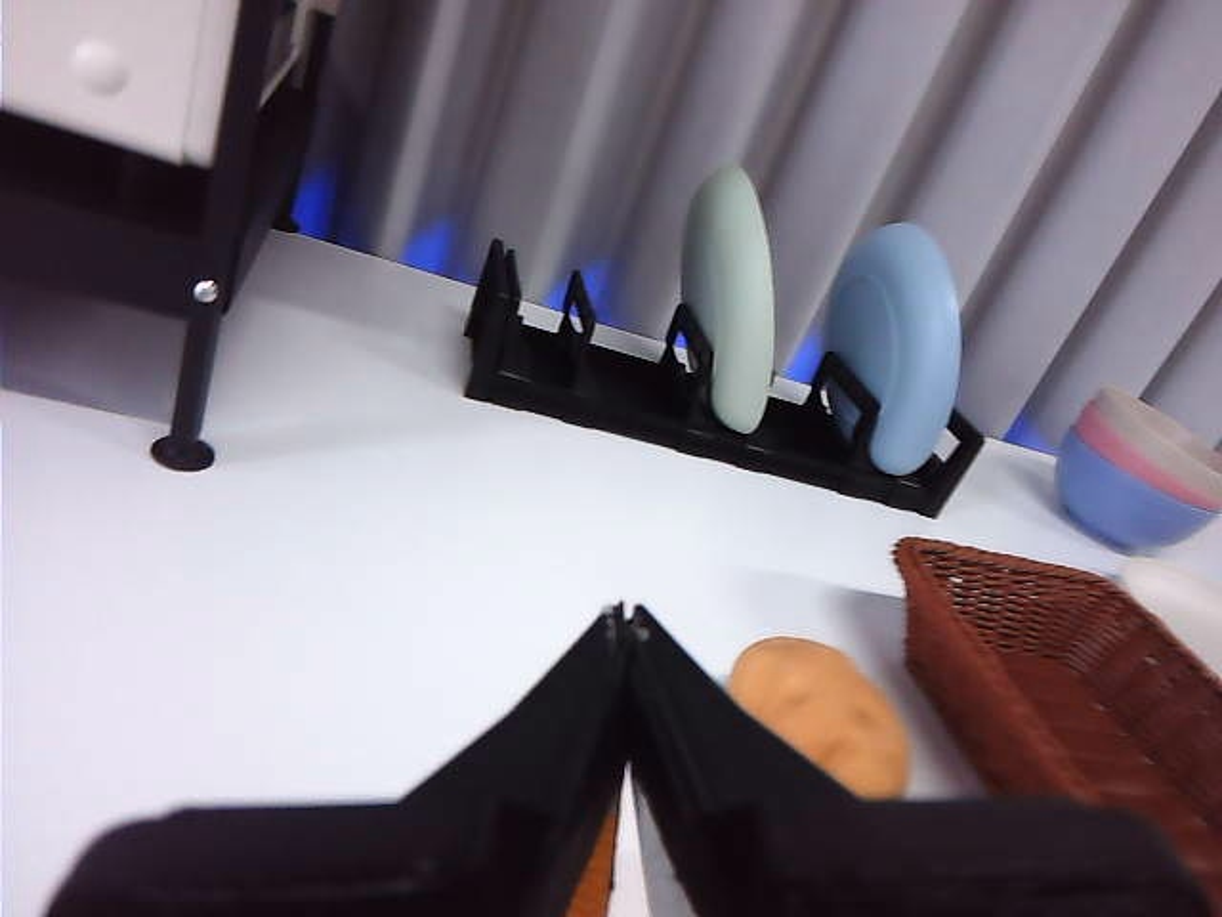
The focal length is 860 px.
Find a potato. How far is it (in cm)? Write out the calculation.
Location: (823, 709)
Endpoints: (749, 648), (909, 768)
Size in pixels = √((909 - 749)² + (768 - 648)²) = 200 px
Real size ≈ 8.2 cm
Depth = focal length · real size / size in pixels = 860 · 8.2 / 200 = 35.3 cm
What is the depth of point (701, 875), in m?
0.074
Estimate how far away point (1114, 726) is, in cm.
51.2
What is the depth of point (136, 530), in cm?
38.3
